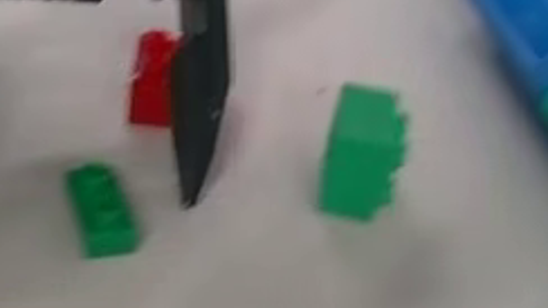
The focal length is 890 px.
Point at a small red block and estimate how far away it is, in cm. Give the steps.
Pixel: (158, 79)
Edge pixels: (147, 124), (156, 30)
Size in pixels = √((156 - 147)² + (124 - 30)²) = 94 px
Real size ≈ 3.3 cm
Depth = focal length × real size / size in pixels = 890 × 3.3 / 94 = 31.2 cm
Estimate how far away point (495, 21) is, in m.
0.334
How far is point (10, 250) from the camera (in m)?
0.256
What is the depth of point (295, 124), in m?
0.320
